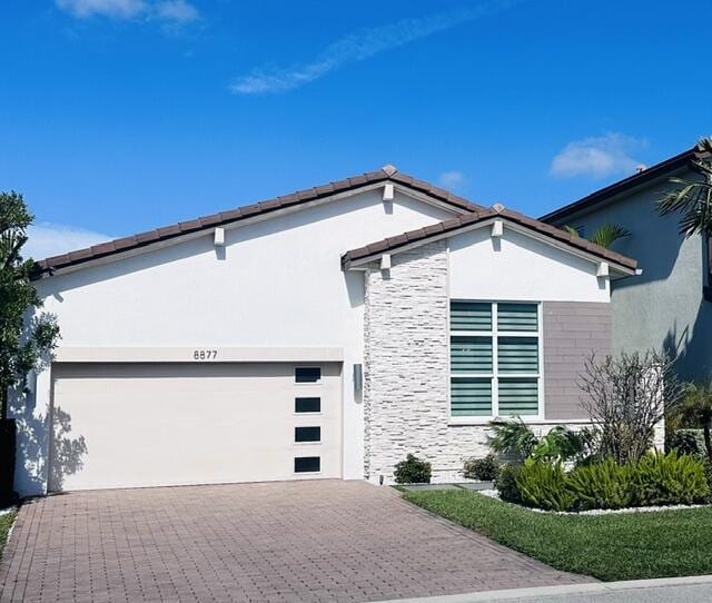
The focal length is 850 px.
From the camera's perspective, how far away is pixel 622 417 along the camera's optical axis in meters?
14.2

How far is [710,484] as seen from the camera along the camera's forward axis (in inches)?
546

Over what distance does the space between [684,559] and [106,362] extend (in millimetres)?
10011

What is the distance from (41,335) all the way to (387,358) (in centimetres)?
613

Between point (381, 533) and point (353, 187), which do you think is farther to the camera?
point (353, 187)

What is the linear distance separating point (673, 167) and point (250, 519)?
14018mm

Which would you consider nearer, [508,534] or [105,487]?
[508,534]

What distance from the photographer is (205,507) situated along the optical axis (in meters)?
13.2

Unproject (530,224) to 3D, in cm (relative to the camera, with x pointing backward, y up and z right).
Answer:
(-1686, 153, 345)

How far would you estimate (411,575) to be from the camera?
9.06 meters

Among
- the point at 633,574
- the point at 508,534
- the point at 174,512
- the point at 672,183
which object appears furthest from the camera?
the point at 672,183

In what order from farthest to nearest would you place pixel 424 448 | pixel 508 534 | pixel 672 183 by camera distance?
1. pixel 672 183
2. pixel 424 448
3. pixel 508 534

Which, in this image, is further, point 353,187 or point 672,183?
point 672,183

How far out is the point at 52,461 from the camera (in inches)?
585

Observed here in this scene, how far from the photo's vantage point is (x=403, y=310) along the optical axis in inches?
636

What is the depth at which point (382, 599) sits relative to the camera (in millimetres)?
8164

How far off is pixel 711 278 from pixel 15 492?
51.9 ft

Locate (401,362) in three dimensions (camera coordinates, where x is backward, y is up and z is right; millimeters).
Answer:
(-16031, -1144, 850)

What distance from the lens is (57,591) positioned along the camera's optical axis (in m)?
8.51

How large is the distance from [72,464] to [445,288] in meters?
7.55

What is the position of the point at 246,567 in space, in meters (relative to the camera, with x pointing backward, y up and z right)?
(-9.41, -2.95, -1.21)

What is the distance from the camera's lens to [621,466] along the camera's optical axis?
13664 mm

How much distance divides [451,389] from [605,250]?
14.3 ft
